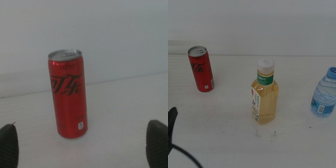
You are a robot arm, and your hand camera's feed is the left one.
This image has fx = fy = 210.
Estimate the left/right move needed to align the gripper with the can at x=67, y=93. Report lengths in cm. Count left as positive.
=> +1.4
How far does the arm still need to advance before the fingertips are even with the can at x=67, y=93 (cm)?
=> 18.9
